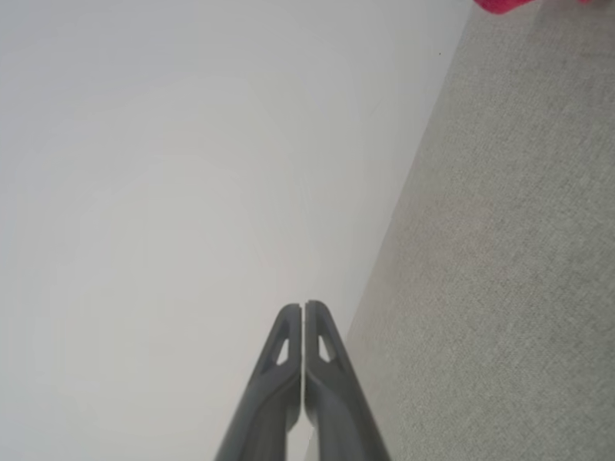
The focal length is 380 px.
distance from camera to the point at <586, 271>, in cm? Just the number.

15.8

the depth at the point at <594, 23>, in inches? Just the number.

7.1

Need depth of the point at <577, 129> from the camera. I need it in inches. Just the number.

7.0

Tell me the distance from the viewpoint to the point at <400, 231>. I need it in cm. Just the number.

36.6

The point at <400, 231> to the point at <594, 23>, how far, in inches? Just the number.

8.5

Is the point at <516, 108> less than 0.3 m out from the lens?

Yes.

